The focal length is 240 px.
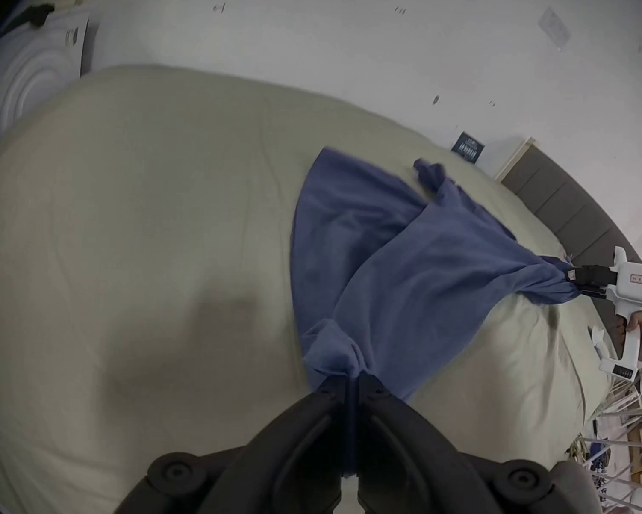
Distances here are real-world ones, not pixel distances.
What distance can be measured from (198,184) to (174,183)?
28 millimetres

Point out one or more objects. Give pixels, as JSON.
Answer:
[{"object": "beige-sheeted bed", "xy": [130, 236]}, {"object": "crumpled blue cotton short-sleeved shirt", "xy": [391, 267]}]

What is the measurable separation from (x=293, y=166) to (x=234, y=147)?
9.1 cm

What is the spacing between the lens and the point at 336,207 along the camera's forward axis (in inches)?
10.70

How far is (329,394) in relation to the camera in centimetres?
8.2

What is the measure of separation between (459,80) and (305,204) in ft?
3.536

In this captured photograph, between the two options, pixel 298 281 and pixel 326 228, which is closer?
pixel 298 281

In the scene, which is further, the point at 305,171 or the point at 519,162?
the point at 519,162

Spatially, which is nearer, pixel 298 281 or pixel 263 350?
pixel 263 350

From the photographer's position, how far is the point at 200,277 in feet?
0.573

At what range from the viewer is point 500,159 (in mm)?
1047

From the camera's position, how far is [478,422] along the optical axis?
15.7 centimetres

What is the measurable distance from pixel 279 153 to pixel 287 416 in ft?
1.117

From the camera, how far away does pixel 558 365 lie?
0.805 feet

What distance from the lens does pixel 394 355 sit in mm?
171

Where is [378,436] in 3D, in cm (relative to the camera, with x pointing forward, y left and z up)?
(6.2, -1.7, -5.8)

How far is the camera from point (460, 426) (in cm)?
15.1

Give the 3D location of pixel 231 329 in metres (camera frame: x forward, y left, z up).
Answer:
(0.157, 0.064, -0.049)
